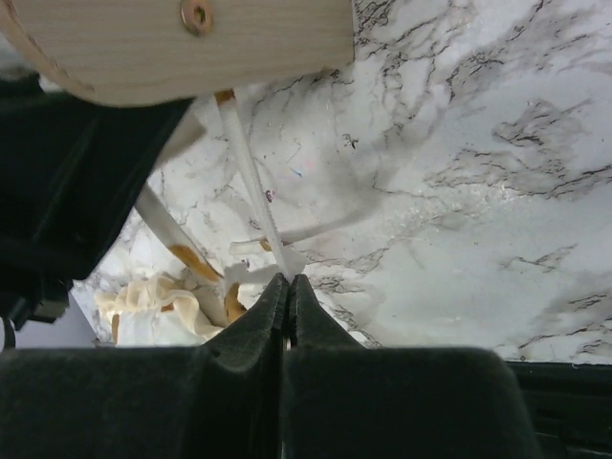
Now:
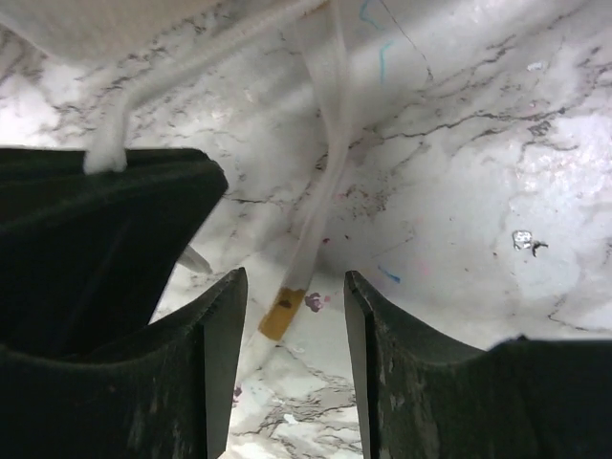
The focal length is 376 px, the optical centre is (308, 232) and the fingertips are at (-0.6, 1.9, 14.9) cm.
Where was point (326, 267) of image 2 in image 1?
[269, 173]
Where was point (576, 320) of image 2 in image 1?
[386, 187]
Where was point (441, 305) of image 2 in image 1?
[323, 188]
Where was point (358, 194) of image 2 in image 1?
[271, 126]
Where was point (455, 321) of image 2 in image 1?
[332, 198]
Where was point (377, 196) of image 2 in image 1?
[278, 125]
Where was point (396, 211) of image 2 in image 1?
[289, 132]
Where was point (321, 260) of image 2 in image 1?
[266, 169]
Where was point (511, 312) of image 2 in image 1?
[355, 187]
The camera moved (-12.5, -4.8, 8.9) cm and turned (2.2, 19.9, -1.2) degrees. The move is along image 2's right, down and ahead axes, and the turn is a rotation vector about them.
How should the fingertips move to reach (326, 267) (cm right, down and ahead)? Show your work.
Match in image 1: (269, 173)
Lens distortion: small
With the camera's turn undone = (269, 173) rotated by (-2.2, -19.9, 1.2) degrees = (128, 180)
Shift in x = 128 - 326 = -198 px
Pixels from centre = 128 - 308 = -180 px
Depth = (focal length * move right - pixels from centre * move ahead) / shift = (376 * (-12.5) - (-180) * 8.9) / (-198) = (-4700 - (-1602)) / (-198) = -3098 / (-198) = 15.6 cm
Right of the camera = (x - centre x) * depth / focal length = (326 - 308) * 15.6 / 376 = 0.7 cm
Down from the camera = (y - centre y) * depth / focal length = (267 - 232) * 15.6 / 376 = 1.5 cm
Offset = (right, down, depth) - fingertips = (0.7, 1.5, 15.6) - (-0.6, 1.9, 14.9) = (1.3, -0.4, 0.7) cm
Would the fingertips close on that exact spot? maybe
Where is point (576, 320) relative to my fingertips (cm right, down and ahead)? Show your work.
Match in image 1: (386, 187)
Lens distortion: small
With the camera's turn undone = (386, 187) rotated by (-2.2, -19.9, 1.2) degrees = (255, 202)
Shift in x = 255 - 576 = -321 px
Pixels from centre = 255 - 308 = -53 px
Depth = (focal length * move right - pixels from centre * move ahead) / shift = (376 * (-12.5) - (-53) * 8.9) / (-321) = (-4700 - (-471.7)) / (-321) = -4228.3 / (-321) = 13.2 cm
Right of the camera = (x - centre x) * depth / focal length = (576 - 308) * 13.2 / 376 = 9.4 cm
Down from the camera = (y - centre y) * depth / focal length = (320 - 232) * 13.2 / 376 = 3.1 cm
Offset = (right, down, depth) - fingertips = (9.4, 3.1, 13.2) - (-0.6, 1.9, 14.9) = (10.0, 1.2, -1.7) cm
Would the fingertips close on that exact spot? no
